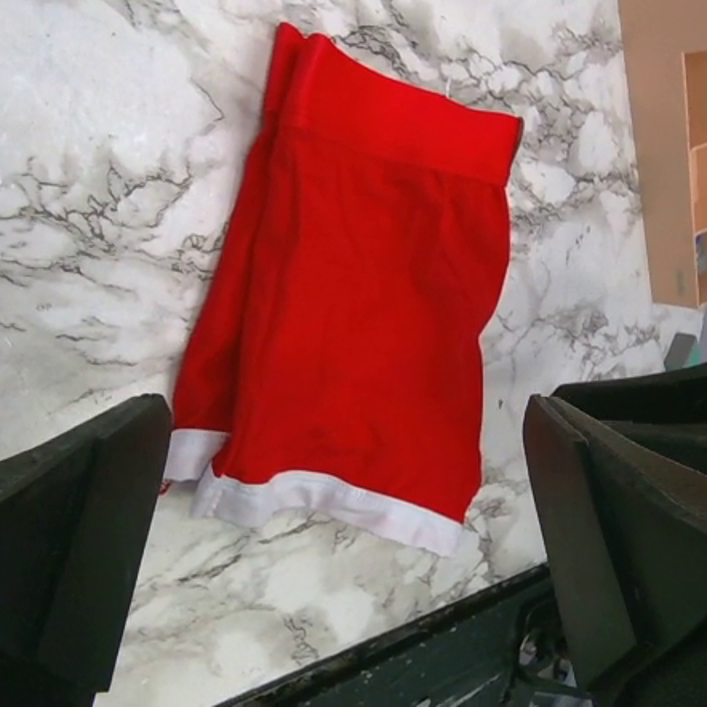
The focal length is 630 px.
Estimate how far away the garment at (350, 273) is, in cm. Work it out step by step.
Real span ≈ 19.2 cm
Edge pixels: (316, 509), (380, 76)
Apparent span = sqrt((380 - 316)^2 + (509 - 76)^2) = 438 px
Distance = focal length * real span / apparent span = 630 * 19.2 / 438 = 27.6 cm
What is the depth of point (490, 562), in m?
0.454
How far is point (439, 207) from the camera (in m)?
0.293
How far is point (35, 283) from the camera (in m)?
0.194
